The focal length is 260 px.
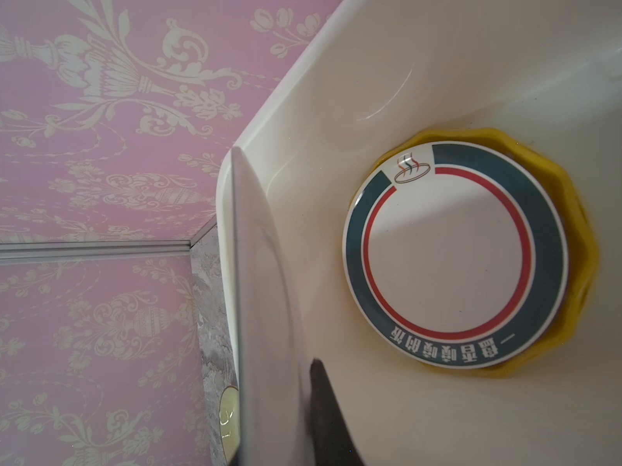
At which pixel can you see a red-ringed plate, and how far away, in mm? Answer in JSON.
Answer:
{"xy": [451, 258], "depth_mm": 239}

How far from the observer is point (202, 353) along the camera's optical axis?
0.73 metres

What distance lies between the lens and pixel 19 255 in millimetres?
594

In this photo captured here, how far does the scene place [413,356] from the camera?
0.829ft

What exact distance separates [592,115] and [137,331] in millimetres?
934

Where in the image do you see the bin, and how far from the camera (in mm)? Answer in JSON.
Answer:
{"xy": [383, 80], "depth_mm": 178}

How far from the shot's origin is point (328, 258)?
0.30 metres

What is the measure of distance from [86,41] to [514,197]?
0.40 metres

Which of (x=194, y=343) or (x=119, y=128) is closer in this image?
(x=119, y=128)

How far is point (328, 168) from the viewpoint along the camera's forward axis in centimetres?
26.5

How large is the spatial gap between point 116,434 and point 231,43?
85.2cm

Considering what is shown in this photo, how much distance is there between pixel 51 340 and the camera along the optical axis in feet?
1.96

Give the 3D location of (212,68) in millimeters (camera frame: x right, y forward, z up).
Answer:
(-119, 302, 185)

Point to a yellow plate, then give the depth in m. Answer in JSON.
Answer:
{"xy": [582, 249], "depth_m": 0.177}

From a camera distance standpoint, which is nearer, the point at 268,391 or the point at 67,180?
the point at 268,391

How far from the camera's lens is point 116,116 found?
0.33 meters

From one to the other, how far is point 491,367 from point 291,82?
0.24 m

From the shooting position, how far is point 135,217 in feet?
2.01

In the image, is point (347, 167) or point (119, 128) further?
point (119, 128)

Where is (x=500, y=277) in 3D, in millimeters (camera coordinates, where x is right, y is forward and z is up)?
(144, 212, -32)
